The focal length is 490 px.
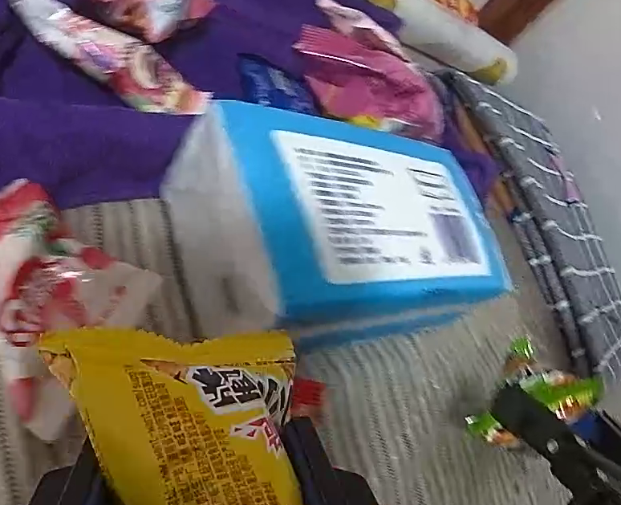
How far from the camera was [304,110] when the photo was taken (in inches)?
10.92

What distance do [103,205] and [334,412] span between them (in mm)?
133

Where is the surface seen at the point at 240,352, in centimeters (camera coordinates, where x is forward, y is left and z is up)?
(11.8, 1.7, -2.4)

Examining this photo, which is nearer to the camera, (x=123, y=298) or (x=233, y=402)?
(x=233, y=402)

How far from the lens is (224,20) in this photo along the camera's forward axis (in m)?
0.317

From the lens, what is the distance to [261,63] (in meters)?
0.284

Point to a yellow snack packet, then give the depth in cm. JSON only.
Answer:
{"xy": [211, 486], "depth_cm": 8.4}

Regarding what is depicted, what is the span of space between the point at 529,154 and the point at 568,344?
0.724 ft

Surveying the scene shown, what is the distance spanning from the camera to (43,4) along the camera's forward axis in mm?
180

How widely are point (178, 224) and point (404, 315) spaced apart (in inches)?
4.07

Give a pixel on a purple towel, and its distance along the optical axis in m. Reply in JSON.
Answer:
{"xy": [18, 116], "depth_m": 0.143}

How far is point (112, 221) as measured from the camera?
0.190m

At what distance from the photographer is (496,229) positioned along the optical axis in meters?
0.413

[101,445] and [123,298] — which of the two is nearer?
[101,445]

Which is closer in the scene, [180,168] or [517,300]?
[180,168]

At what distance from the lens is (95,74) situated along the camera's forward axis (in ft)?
0.655

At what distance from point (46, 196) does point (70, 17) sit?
101 mm

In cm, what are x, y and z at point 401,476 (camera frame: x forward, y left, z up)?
(21.5, -4.7, -10.4)

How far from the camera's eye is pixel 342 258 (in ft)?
0.556
